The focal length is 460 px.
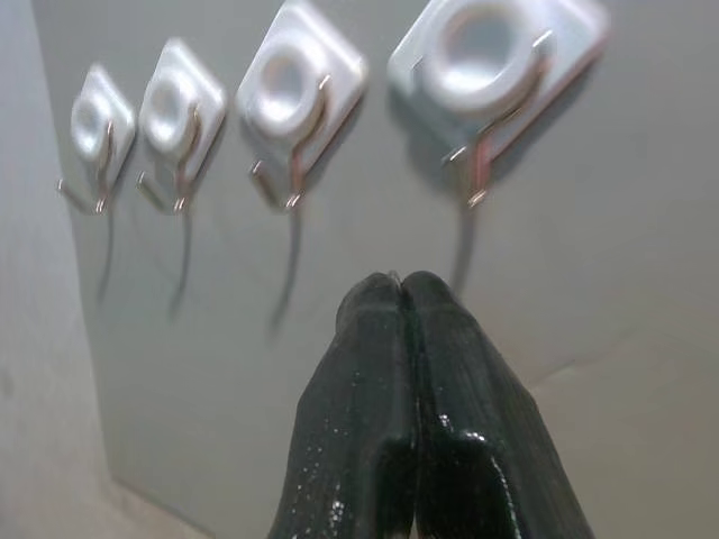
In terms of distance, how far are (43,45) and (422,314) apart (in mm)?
250

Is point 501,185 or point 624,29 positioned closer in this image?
point 624,29

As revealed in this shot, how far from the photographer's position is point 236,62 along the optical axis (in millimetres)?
153

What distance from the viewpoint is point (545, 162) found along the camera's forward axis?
0.109m

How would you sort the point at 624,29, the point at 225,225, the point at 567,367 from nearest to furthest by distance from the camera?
the point at 624,29
the point at 567,367
the point at 225,225

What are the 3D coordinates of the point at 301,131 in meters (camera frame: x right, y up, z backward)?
(-0.018, 0.042, -0.146)

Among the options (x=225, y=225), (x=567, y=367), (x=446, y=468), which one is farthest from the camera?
(x=225, y=225)

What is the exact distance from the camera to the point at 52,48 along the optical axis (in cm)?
22.0

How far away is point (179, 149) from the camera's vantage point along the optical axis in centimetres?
18.1

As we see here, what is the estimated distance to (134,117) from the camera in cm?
19.2

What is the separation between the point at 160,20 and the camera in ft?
0.563

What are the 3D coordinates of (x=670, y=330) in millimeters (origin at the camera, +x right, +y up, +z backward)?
(69, -15, -101)

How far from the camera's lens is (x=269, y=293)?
170mm

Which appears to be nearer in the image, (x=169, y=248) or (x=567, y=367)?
(x=567, y=367)

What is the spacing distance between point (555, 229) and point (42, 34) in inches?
9.93

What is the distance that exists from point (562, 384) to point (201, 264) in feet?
0.461

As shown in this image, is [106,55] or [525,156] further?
[106,55]

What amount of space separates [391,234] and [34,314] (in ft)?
0.910

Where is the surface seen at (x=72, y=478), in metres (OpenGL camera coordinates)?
(-0.197, -0.149, -0.315)

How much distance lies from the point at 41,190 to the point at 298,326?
192mm

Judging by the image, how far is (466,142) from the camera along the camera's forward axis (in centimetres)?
11.8

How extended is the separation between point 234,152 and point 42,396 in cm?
26.8

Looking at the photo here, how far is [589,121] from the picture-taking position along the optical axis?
0.335 ft
